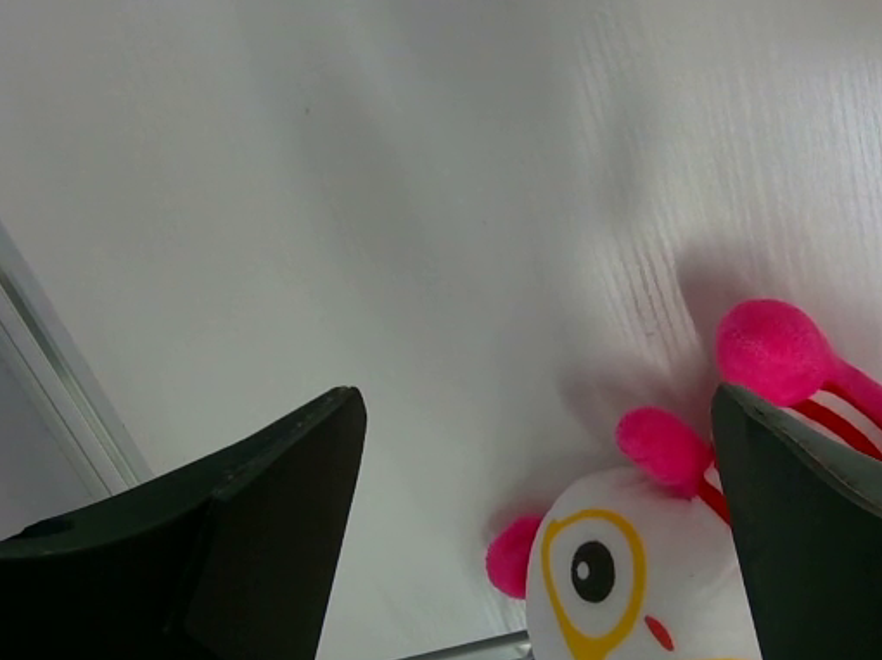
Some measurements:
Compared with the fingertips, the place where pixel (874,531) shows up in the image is lower.
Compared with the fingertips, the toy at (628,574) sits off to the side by 34 mm right.
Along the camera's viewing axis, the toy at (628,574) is 238 mm out.
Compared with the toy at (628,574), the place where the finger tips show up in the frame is higher.
